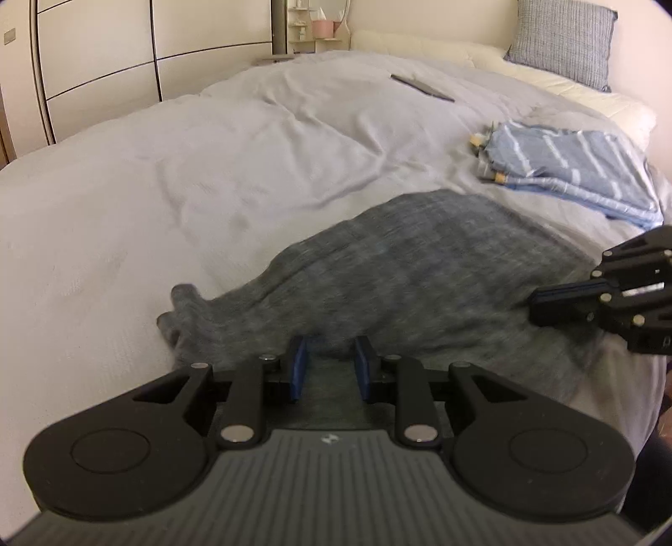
[INFO] pixel of the dark phone: (422,87)
[INFO] pixel of the folded blue striped garment: (571,167)
[INFO] camera range to the spot at pixel (528,158): 37.2cm
[INFO] distance from camera to the bed located at (167,177): 40.3cm
